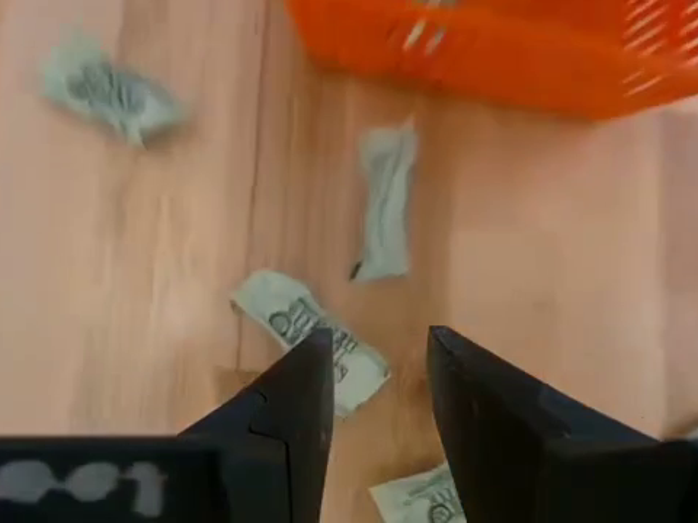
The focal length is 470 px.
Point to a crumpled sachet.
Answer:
[303,327]

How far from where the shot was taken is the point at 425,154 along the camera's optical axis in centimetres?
18.4

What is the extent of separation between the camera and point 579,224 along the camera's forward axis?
187mm

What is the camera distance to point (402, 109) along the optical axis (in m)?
0.18

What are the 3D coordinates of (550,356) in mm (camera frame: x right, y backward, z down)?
(77, -180, 36)

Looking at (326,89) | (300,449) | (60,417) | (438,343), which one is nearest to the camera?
(300,449)

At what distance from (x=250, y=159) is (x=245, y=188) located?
0.037 feet

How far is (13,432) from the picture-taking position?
0.16 metres

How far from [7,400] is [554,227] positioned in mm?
209

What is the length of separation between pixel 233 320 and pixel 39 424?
0.07m

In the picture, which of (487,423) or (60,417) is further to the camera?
(60,417)

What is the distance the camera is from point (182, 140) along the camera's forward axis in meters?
0.17

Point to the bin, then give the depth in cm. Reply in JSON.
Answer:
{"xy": [527, 42], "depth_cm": 13.4}

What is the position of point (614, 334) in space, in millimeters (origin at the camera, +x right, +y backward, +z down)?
(103, -183, 29)

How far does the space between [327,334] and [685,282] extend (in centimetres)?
16.7

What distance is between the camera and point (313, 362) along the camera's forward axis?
0.277 ft

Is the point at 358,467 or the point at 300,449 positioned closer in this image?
the point at 300,449

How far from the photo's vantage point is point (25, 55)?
0.17 meters

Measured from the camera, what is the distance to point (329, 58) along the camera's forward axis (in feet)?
0.57
